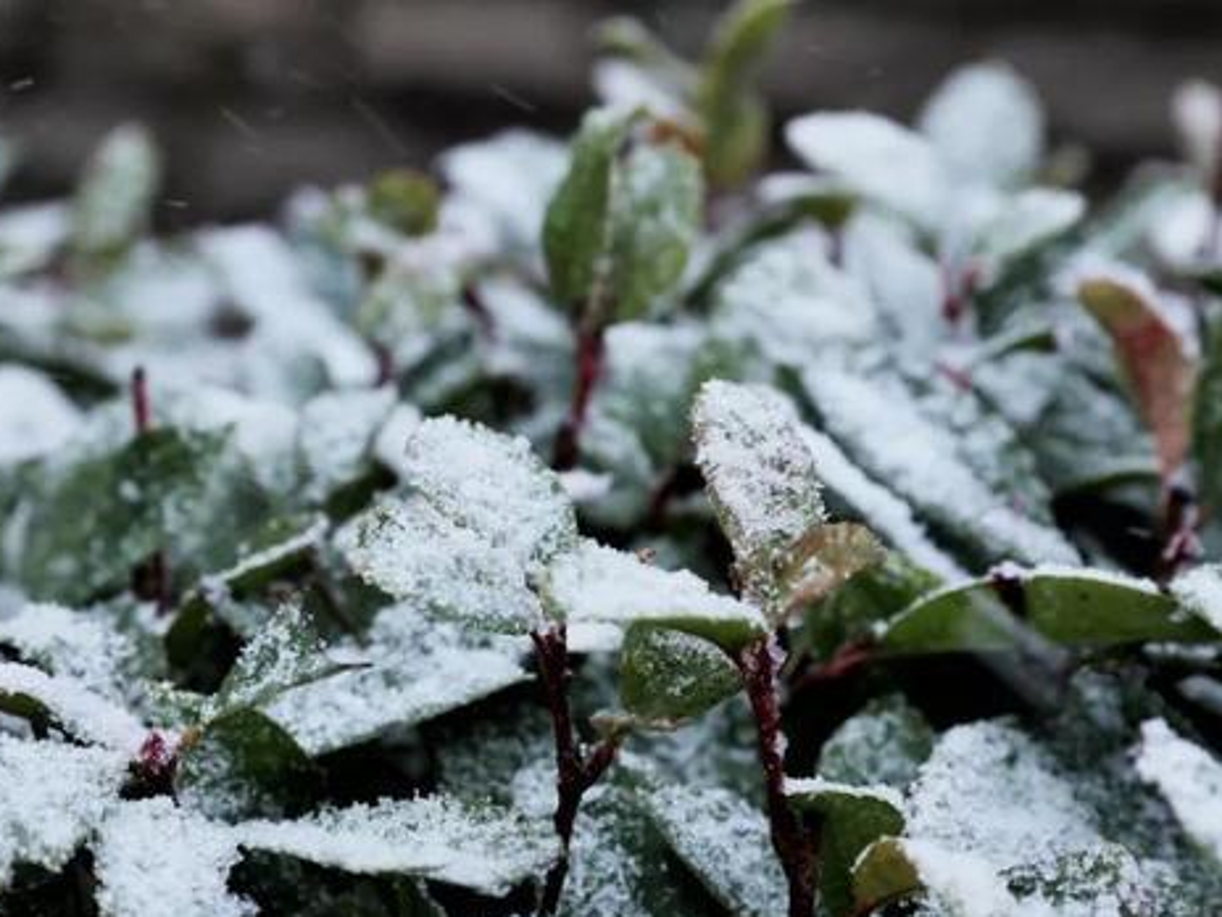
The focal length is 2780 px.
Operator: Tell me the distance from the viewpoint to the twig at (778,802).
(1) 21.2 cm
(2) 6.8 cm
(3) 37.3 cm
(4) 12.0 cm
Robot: 3
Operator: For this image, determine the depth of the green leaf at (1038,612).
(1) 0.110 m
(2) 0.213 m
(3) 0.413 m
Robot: 3
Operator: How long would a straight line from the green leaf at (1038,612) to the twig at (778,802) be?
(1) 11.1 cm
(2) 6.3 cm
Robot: 2
